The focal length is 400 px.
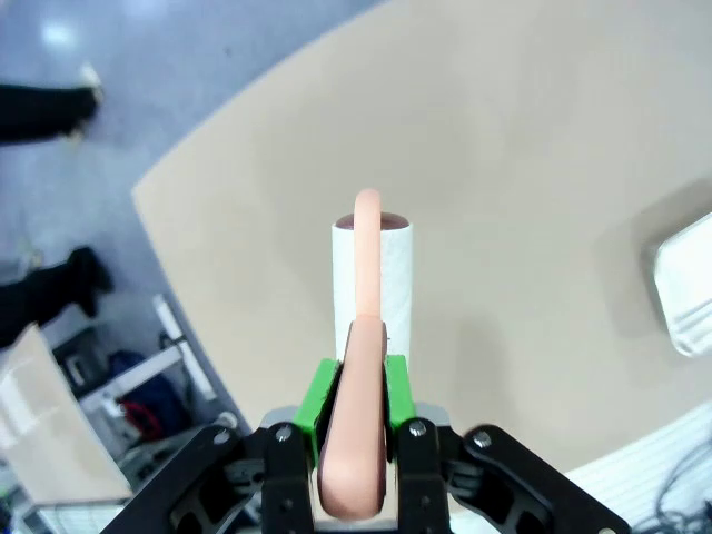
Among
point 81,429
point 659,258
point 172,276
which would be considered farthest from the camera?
point 81,429

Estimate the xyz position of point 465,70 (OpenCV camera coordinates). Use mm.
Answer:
(113, -208, 368)

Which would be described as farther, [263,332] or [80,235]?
[80,235]

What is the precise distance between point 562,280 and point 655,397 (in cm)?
20.2

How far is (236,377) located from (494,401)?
12.82 inches

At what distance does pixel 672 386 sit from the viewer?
0.363m

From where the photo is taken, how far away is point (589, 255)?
1.214 ft

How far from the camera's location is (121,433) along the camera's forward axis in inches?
65.63

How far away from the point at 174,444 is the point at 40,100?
154.0cm

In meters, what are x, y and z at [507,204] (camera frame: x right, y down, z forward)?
(0.154, -0.069, 0.384)

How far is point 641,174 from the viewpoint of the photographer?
13.33 inches

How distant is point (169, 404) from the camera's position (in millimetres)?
1685

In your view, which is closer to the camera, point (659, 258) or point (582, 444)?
point (659, 258)

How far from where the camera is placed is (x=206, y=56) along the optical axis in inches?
52.62

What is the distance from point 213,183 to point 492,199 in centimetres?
32.3

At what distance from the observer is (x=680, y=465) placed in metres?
0.450

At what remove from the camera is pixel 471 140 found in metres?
0.381

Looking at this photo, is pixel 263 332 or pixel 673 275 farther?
pixel 263 332

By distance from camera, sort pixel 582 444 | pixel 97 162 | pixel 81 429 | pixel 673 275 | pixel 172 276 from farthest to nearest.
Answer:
pixel 97 162 → pixel 81 429 → pixel 172 276 → pixel 582 444 → pixel 673 275

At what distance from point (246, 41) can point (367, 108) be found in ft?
3.910

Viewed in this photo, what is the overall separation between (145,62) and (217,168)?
1434mm

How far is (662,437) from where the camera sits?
45.9 centimetres

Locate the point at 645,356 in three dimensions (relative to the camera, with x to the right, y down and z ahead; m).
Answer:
(0.330, 0.095, 0.369)
